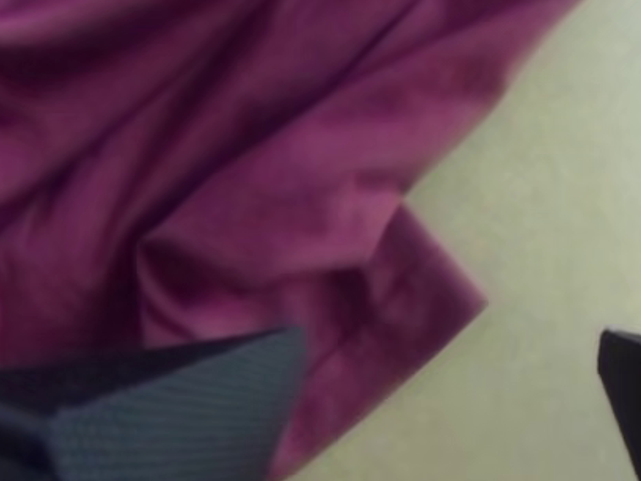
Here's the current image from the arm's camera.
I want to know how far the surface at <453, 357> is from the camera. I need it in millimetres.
Approximately 161 mm.
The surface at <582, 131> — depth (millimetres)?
I'd say 152 mm.
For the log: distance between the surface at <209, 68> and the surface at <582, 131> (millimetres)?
Just about 119 mm.
